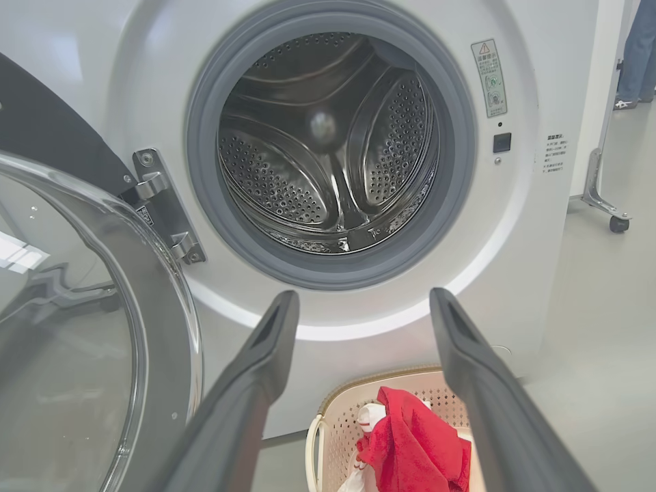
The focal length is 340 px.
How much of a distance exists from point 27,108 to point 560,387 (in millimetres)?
735

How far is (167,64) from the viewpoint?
30.1cm

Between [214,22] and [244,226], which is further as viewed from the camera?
[244,226]

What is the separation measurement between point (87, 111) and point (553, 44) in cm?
43.0

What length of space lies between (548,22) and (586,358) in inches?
22.33

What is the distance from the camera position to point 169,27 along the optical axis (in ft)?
0.940

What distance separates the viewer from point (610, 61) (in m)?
0.800

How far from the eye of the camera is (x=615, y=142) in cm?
151.6

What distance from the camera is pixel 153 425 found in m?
0.294

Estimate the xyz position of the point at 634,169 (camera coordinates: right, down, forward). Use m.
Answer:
(1.228, -0.305, 1.222)

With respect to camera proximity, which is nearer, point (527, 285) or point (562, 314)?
point (527, 285)

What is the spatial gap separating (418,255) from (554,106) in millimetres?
217

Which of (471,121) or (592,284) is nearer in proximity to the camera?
(471,121)

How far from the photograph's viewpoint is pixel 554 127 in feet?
1.090

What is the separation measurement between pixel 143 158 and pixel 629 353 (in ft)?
2.640

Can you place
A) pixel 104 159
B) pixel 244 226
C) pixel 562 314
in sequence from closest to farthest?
pixel 104 159
pixel 244 226
pixel 562 314

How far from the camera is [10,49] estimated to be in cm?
28.4

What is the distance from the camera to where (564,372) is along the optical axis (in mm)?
558

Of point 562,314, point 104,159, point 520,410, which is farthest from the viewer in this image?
point 562,314

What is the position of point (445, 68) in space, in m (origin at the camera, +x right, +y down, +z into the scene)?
(0.114, -0.172, 0.313)

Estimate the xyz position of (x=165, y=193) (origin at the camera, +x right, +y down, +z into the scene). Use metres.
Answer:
(-0.159, -0.052, 0.345)

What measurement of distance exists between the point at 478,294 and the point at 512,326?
94mm

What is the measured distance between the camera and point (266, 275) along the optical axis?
42.0 centimetres
